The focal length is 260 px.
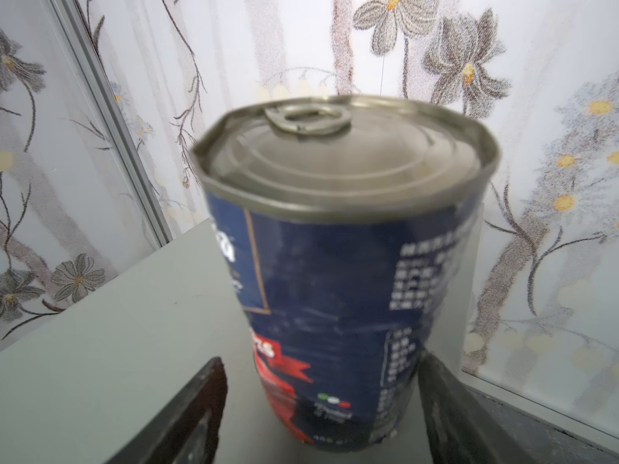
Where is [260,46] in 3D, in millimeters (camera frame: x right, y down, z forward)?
(-71, -255, 378)

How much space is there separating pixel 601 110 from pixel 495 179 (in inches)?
4.21

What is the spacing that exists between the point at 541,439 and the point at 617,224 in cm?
31.6

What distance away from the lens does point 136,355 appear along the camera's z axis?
141mm

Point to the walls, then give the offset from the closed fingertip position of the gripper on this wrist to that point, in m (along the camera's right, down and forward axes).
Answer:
(583, 161), offset (0.293, -0.119, 0.171)

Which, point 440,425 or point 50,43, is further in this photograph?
point 50,43

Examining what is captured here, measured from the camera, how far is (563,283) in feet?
1.109

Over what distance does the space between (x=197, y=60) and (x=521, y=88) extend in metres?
0.468

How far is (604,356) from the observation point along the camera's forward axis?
35.5cm

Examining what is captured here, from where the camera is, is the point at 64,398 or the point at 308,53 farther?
the point at 308,53

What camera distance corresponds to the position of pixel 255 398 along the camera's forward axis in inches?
4.75

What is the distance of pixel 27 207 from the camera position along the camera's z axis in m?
0.545

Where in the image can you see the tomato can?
(341, 261)

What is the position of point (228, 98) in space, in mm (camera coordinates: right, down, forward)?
(-139, -218, 452)

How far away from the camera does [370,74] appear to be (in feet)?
1.072

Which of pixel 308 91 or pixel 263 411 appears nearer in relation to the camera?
pixel 263 411

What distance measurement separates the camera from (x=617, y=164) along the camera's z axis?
25.4 cm

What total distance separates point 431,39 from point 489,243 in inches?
10.27

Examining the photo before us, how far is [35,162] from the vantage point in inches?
21.07

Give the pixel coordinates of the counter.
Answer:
[100,341]
